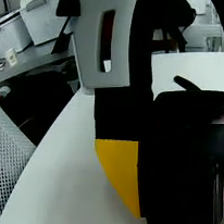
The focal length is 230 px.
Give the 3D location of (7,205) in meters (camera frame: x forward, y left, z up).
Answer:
(0.199, 0.110, -0.080)

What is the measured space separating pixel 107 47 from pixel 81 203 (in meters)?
0.12

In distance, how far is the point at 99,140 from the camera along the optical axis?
10.8 cm

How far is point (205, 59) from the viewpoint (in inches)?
15.71

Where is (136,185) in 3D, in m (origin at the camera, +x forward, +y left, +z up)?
(0.107, -0.011, -0.035)

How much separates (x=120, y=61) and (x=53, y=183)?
0.14m

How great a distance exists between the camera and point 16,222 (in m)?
0.18

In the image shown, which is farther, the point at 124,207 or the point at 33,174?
the point at 33,174

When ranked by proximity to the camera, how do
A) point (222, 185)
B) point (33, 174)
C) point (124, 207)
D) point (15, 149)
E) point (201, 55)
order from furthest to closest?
1. point (201, 55)
2. point (15, 149)
3. point (33, 174)
4. point (124, 207)
5. point (222, 185)

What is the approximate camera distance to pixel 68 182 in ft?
0.65

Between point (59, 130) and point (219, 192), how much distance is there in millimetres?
231

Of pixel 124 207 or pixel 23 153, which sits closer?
pixel 124 207

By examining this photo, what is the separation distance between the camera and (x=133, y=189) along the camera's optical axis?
0.358 ft

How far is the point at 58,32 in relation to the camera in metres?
1.24

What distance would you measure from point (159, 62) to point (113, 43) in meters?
0.34

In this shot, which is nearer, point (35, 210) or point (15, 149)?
point (35, 210)

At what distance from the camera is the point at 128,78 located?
0.323ft

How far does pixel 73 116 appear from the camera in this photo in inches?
11.84

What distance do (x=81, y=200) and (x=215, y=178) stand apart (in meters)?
0.13

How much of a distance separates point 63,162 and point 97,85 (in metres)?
0.14

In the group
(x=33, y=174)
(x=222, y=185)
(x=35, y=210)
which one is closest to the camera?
(x=222, y=185)

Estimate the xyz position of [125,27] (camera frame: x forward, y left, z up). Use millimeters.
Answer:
(96, -3, 36)

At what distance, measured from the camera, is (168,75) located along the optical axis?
366mm
